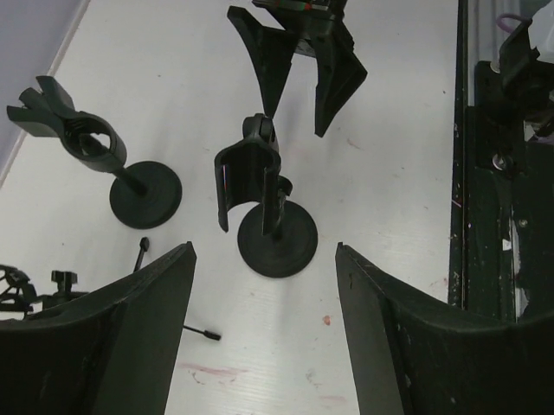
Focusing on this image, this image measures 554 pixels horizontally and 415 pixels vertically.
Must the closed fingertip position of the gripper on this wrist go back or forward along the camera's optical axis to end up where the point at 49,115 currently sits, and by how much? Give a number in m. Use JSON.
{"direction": "forward", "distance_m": 0.152}

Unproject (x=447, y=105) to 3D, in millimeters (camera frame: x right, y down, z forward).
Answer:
(279, -176, 556)

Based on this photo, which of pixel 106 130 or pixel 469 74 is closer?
pixel 106 130

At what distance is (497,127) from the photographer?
1.751ft

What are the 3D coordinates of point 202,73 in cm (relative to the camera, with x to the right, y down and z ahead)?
(-13.5, -24.5, 59.7)

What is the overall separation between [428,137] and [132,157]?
48.0 cm

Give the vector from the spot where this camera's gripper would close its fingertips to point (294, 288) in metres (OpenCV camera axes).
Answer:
(0.028, 0.088, 0.324)

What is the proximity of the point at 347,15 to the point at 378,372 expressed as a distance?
2.232 ft

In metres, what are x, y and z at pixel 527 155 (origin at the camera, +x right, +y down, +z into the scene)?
(0.384, -0.087, 0.518)

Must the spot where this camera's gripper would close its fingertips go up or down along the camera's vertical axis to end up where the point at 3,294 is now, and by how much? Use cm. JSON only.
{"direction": "down", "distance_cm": 5.6}

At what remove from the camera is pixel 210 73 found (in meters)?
0.596

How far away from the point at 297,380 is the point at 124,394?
0.397m

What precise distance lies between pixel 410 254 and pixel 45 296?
0.434 m

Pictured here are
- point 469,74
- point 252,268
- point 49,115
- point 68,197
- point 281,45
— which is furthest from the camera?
point 469,74

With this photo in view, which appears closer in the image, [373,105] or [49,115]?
[49,115]

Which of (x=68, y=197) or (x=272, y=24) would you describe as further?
(x=272, y=24)

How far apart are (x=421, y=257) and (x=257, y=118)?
1.201 feet

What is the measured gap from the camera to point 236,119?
22.17 inches

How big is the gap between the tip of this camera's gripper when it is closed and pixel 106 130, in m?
0.252

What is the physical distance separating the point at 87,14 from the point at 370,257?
0.699 m

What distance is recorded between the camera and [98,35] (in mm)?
636

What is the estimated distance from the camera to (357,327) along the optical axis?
0.110 meters

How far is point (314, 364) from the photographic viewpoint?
0.441 m

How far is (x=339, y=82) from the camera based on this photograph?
13.14 inches

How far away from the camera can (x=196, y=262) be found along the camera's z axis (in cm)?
49.0

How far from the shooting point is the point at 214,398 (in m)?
0.434

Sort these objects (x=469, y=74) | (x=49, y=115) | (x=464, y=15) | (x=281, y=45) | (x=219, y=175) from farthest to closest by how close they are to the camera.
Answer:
(x=464, y=15), (x=469, y=74), (x=281, y=45), (x=49, y=115), (x=219, y=175)
